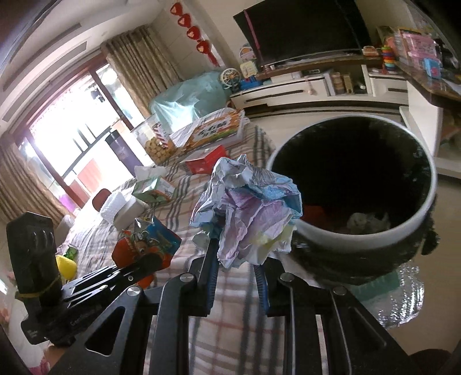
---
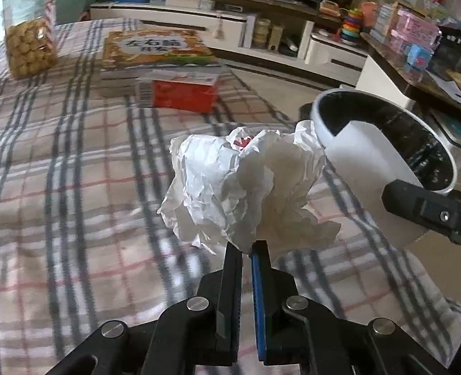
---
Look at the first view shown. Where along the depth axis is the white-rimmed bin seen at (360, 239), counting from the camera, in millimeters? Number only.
99
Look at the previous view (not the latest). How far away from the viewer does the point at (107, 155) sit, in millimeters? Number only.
3010
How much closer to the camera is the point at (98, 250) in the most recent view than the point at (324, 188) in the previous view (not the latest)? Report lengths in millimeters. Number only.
86
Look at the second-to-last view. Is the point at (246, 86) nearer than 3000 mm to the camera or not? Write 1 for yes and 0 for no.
1
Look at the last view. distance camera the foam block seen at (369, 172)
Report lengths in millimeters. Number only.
140
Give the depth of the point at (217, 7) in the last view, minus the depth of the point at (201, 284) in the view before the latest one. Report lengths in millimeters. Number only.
1415
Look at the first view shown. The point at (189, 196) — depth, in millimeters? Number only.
282
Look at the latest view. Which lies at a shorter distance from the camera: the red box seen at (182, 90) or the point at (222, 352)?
point at (222, 352)
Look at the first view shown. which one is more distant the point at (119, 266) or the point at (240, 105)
point at (240, 105)
